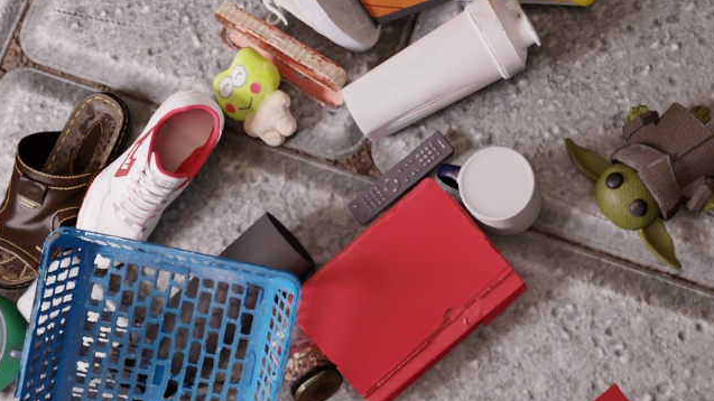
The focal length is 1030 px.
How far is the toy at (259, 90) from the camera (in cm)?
120.5
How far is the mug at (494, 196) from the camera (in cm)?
110.6
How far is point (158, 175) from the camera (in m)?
1.126
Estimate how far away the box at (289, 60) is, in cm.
120.7
